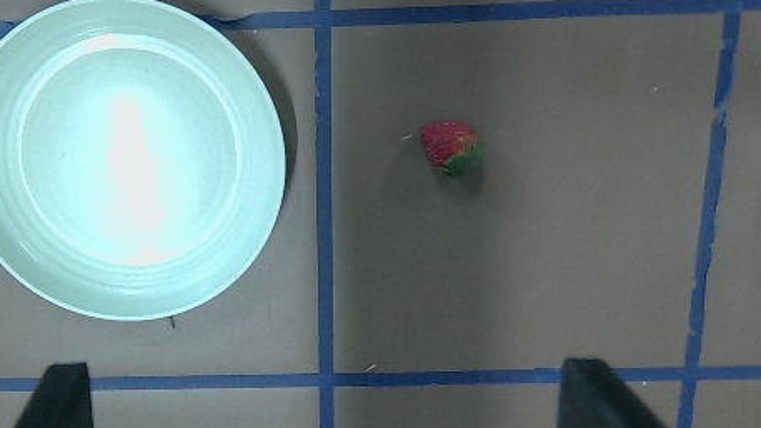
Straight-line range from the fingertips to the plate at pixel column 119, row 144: 34.1 centimetres.
